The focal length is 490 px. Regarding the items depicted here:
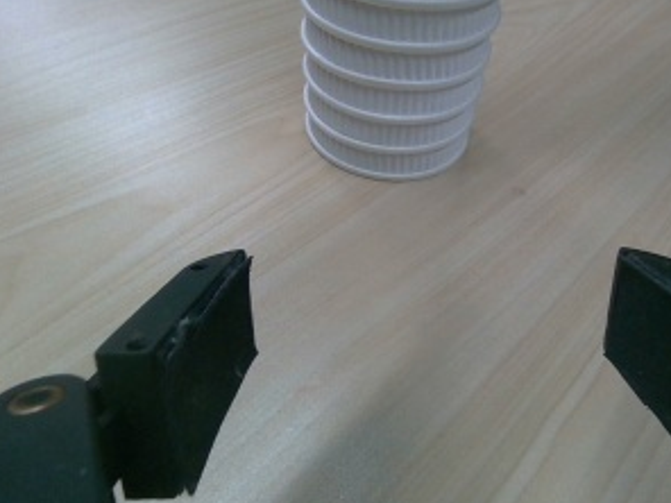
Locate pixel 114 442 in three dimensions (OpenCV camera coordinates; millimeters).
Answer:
(-29, 26, 69)

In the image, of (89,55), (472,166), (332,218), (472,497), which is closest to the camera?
(472,497)

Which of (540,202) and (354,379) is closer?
(354,379)

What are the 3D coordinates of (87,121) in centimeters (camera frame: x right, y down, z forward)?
(-11.2, -6.0, 23.4)

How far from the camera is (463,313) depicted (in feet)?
0.557

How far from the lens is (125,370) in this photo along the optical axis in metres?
0.066

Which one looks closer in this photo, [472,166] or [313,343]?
[313,343]

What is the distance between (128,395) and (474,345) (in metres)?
0.121

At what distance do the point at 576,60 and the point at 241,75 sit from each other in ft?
0.661

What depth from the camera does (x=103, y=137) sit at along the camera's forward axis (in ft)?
0.745

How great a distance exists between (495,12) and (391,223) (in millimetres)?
88

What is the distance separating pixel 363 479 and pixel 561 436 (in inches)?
2.40

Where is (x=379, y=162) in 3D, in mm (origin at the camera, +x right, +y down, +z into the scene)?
(19, -38, 205)

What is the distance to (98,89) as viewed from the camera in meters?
0.250

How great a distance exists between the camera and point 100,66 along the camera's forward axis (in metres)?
0.263

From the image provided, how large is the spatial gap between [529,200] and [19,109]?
23.5 centimetres

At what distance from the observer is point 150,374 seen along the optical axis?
2.57 inches

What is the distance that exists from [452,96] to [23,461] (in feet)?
0.573

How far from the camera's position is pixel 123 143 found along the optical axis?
0.224 meters

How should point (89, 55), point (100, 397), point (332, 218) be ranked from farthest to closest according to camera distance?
point (89, 55), point (332, 218), point (100, 397)

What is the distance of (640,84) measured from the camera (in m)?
0.273

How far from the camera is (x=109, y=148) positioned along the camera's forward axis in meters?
0.222

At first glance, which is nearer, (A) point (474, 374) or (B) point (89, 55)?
(A) point (474, 374)
